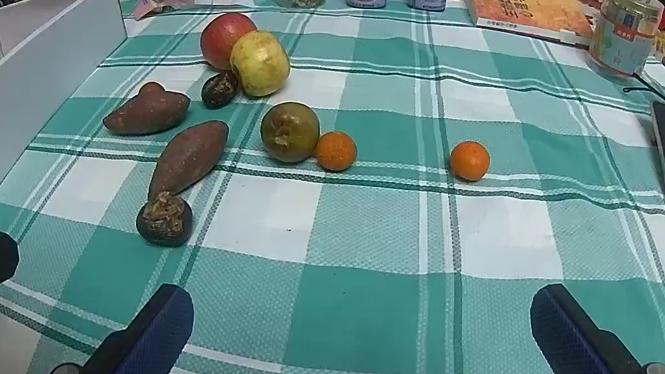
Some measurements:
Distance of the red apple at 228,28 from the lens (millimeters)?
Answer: Close to 404 millimeters.
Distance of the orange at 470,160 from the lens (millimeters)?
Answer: Close to 307 millimeters.
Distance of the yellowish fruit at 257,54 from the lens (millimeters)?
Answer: Close to 363 millimeters.
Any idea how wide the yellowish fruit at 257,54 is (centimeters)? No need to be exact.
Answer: 5 centimeters
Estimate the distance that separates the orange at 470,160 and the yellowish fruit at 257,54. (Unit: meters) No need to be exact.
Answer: Straight line: 0.22 meters.
